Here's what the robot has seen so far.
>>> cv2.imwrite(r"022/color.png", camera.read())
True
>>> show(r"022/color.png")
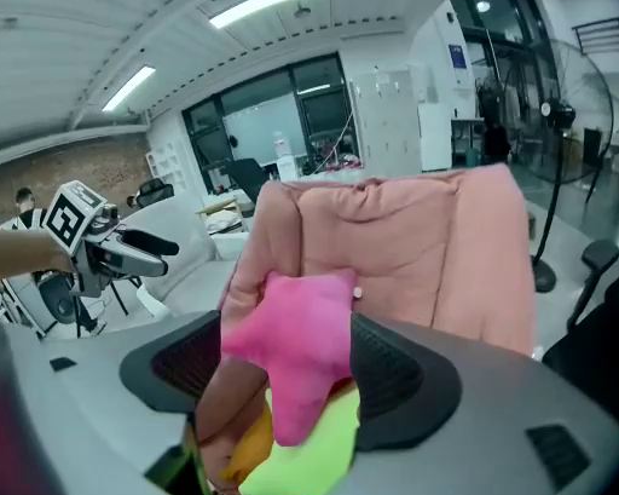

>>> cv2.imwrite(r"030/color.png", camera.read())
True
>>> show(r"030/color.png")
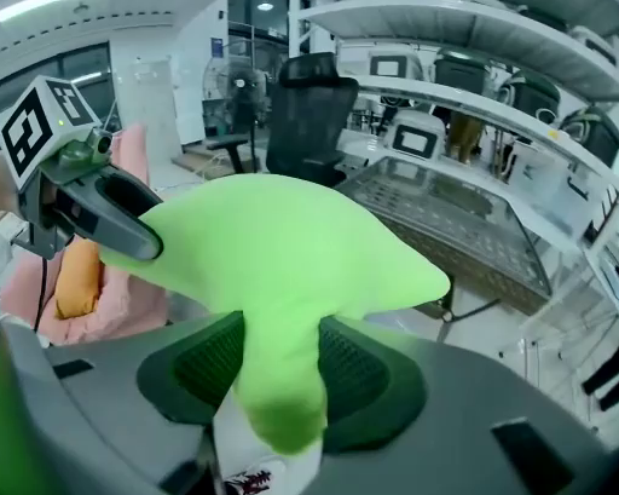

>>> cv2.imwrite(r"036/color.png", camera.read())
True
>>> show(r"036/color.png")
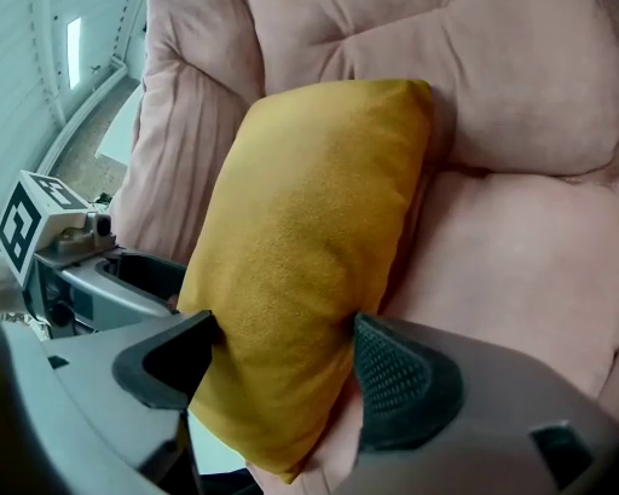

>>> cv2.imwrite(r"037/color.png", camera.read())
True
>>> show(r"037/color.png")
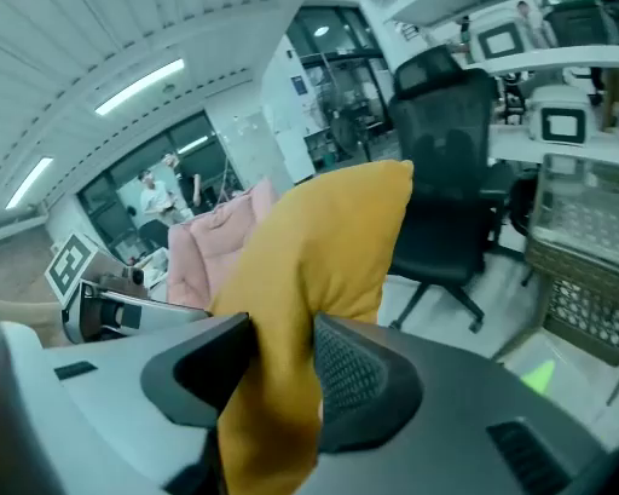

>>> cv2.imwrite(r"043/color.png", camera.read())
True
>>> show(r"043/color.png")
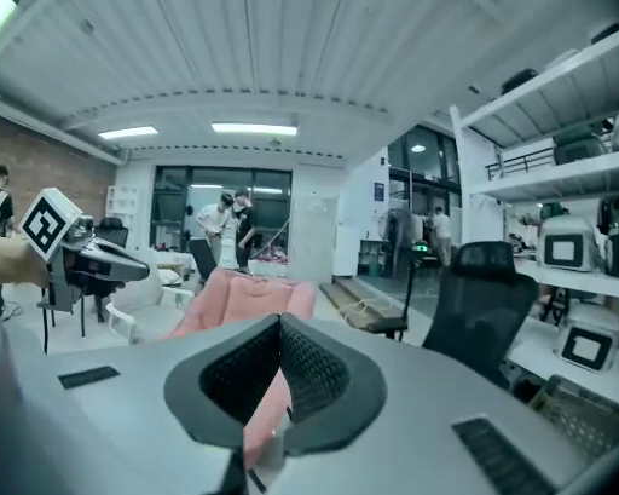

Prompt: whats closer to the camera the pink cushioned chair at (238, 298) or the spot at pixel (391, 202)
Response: pink cushioned chair at (238, 298)

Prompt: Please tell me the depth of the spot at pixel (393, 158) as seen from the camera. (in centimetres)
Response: 447.4

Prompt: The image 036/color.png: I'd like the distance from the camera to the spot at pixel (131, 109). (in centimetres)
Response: 45.9

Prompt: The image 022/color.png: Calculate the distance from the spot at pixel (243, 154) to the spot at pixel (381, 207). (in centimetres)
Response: 377.7

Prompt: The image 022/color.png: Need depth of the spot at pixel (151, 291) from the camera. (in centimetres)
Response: 67.6

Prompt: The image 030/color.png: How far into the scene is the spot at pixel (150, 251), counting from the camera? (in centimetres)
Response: 11.6

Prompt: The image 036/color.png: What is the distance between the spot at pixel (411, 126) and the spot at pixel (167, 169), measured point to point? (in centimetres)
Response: 24.6

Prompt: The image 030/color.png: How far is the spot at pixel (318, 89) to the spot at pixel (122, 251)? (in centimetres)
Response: 104.7

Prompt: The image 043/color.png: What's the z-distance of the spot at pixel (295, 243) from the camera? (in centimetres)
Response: 353.5

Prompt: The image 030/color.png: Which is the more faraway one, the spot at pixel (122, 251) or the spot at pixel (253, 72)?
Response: spot at pixel (253, 72)

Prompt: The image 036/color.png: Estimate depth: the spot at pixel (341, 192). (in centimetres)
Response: 8.9

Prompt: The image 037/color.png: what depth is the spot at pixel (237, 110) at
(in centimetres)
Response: 278.0

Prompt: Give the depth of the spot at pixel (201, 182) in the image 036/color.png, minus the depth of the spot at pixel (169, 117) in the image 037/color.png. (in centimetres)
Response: -211.0

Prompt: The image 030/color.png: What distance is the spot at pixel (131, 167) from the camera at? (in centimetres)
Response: 46.6

